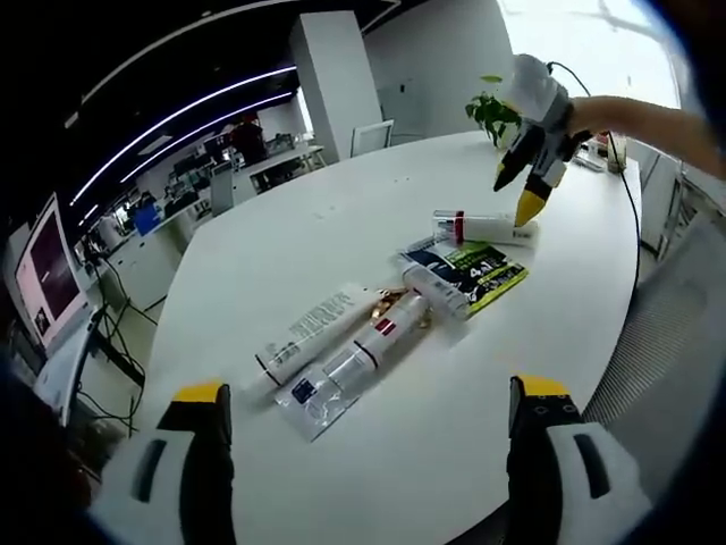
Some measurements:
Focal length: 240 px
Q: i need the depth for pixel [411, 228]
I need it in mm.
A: 405 mm or so.
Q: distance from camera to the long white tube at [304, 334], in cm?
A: About 23.5 cm.
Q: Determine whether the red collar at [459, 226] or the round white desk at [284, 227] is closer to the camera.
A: Looks like the red collar.
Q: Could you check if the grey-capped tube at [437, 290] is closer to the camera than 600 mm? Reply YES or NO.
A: YES.
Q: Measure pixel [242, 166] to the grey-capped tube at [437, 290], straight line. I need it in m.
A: approx 4.283 m
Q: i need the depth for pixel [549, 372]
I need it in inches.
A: Approximately 6.2 in.
